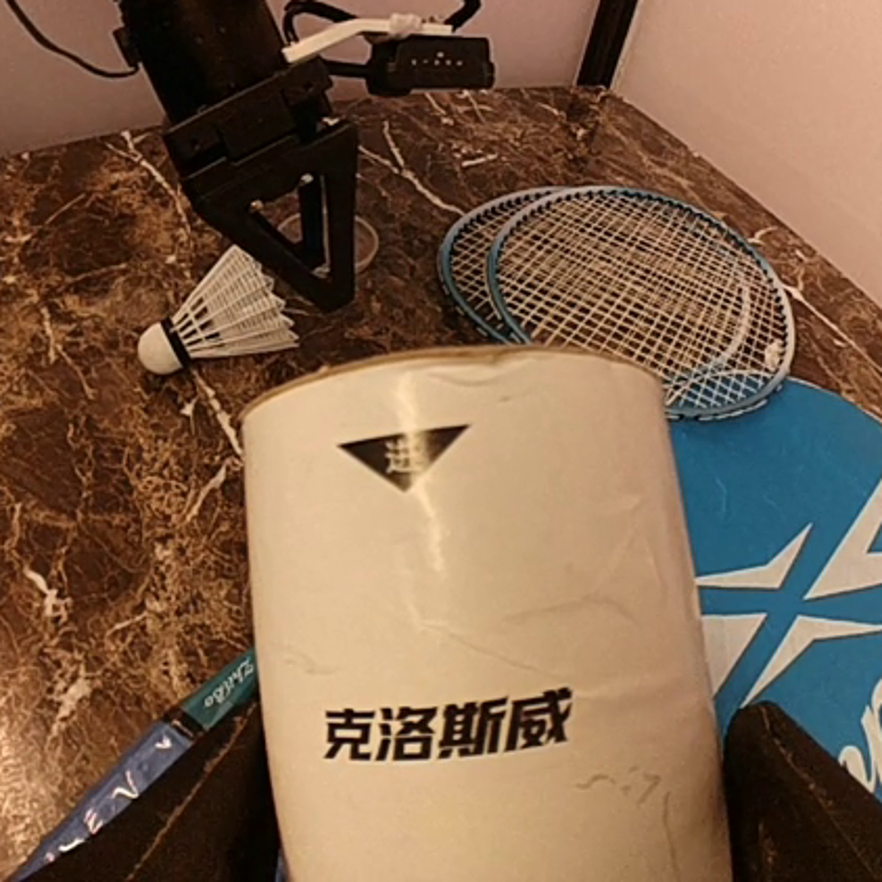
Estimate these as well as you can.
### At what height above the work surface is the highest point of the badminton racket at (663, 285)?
2.0 cm

